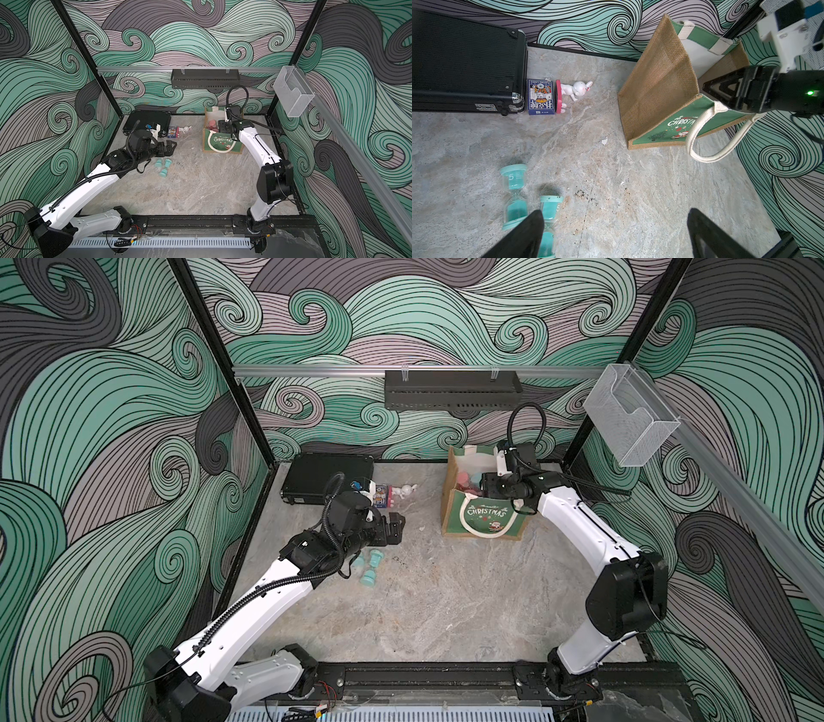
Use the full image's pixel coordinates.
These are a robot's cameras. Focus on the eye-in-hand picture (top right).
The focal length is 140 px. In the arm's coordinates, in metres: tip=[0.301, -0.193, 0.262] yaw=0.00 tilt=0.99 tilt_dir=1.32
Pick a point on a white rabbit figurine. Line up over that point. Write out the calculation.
White rabbit figurine: pixel (575, 90)
Going straight down, the gripper lands at: (573, 212)
Error right in the picture ≈ -0.032 m
Error up in the picture ≈ 0.272 m
Picture right, in the arm's axes = (cos(yaw), sin(yaw)) = (cos(0.00), sin(0.00)) = (1.000, 0.000)
Picture up, in the arm's axes = (-sin(yaw), cos(yaw)) = (0.000, 1.000)
Move = error right × picture right + error up × picture up = -0.032 × (1.000, 0.000) + 0.272 × (0.000, 1.000) = (-0.032, 0.272) m
Target = tip + move = (0.301, -0.193) + (-0.032, 0.272) = (0.269, 0.079) m
Length of the move = √((-0.032)² + 0.272²) = 0.274 m
Lined up before moving (within 0.02 m)? 0.274 ≥ 0.02, so no
